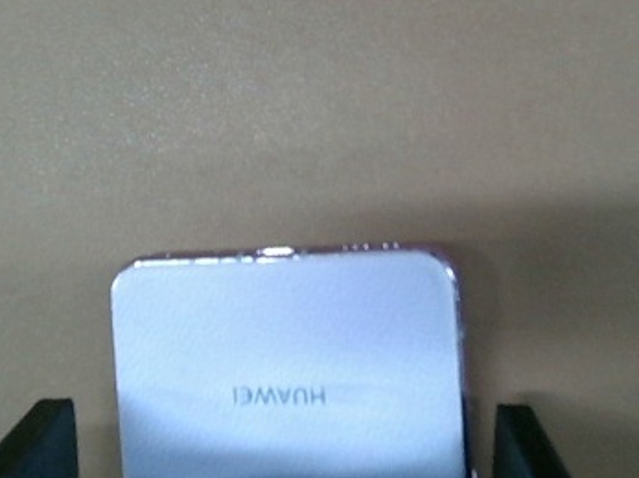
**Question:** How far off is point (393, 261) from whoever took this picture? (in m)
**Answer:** 0.144

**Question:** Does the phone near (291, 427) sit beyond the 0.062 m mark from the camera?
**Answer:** yes

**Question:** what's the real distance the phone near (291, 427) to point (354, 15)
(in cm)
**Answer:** 9.0

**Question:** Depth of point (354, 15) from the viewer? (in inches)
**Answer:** 6.2

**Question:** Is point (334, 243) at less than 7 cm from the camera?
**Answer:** no

